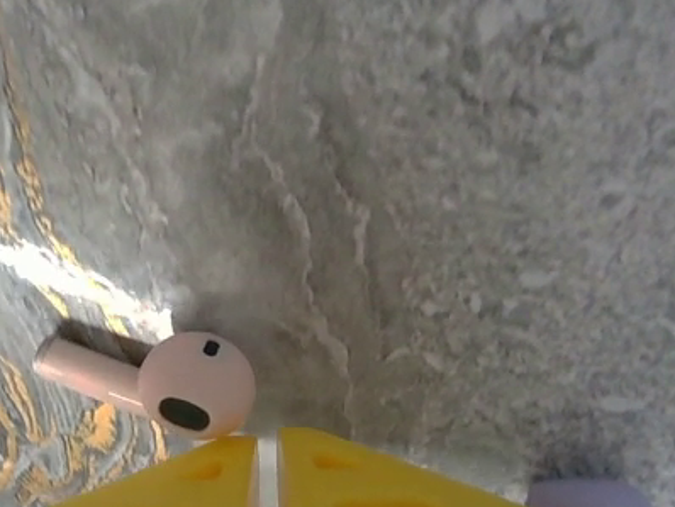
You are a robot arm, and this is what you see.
Q1. What's the range from the camera to point [316, 73], in centimetres? Just the number.
A1. 8.0

Q2. Compute the norm of the vector from the marble table located at [479, 58] to point [251, 378]. Report lengths in centimetres. Just the number.
A2. 5.3

Q3. Compute the depth of point [387, 144] in camera coordinates. Report lengths in centimetres. Just the number.
A3. 8.3

Q4. 20 cm: is point [251, 378] farther than that from the camera?
A4. no

Q5. Give me the range from the camera to the marble table located at [479, 58]. Report lengths in centimetres. Just the number.
A5. 7.9

